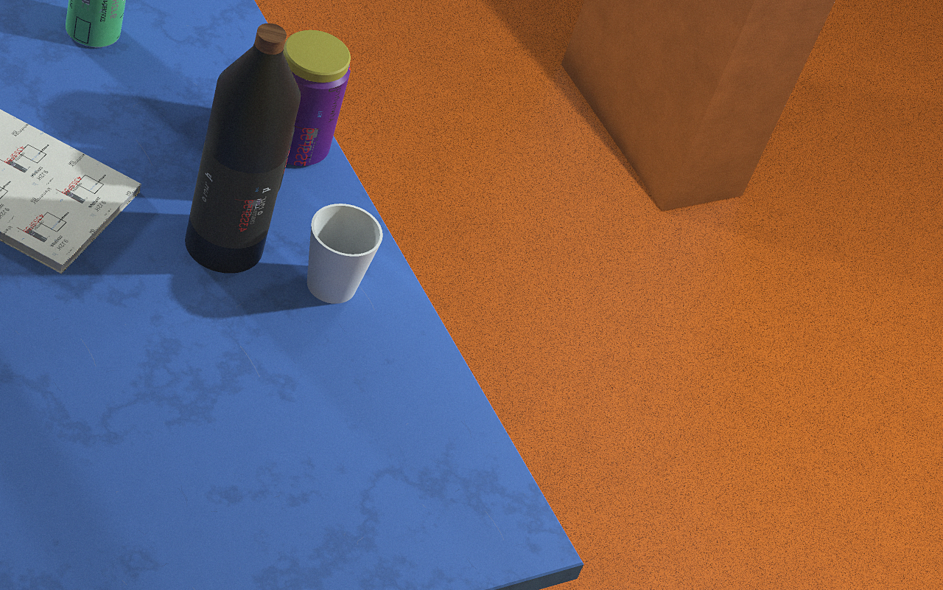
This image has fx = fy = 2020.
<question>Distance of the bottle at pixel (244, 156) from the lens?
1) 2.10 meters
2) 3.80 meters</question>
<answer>1</answer>
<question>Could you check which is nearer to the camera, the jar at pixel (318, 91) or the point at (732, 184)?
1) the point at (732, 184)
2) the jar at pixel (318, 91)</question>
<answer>2</answer>
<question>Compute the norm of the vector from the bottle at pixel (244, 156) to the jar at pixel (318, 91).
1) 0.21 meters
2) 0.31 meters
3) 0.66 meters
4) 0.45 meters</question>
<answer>1</answer>
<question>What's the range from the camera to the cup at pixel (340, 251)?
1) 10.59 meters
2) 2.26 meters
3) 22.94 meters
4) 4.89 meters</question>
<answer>2</answer>
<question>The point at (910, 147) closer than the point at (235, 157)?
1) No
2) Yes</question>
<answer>1</answer>
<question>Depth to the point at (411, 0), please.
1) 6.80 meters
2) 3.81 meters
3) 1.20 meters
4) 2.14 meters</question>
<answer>2</answer>
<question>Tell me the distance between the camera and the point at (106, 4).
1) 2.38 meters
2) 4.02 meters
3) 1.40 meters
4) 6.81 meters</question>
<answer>1</answer>
